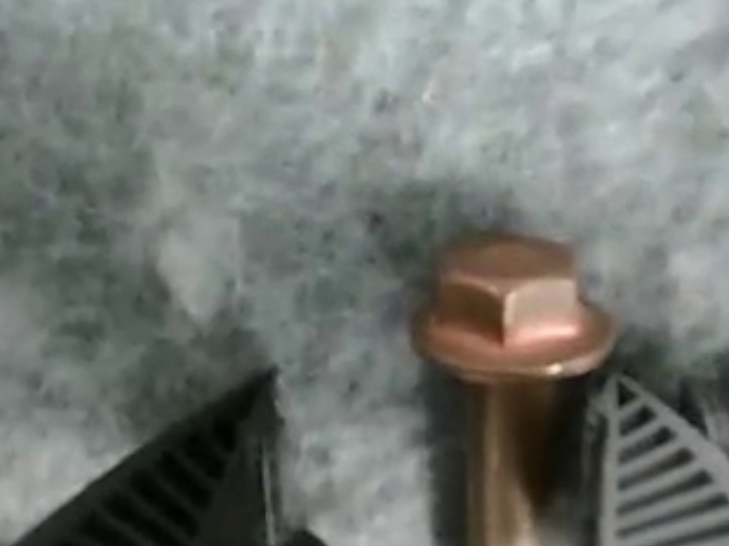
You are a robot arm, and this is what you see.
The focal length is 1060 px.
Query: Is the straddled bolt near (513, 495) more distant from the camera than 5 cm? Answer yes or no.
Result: yes
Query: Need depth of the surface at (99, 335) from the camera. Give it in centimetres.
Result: approximately 11.4 cm
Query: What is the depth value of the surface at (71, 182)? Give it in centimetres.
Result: approximately 10.9 cm
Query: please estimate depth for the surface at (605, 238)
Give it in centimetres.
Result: approximately 11.4 cm
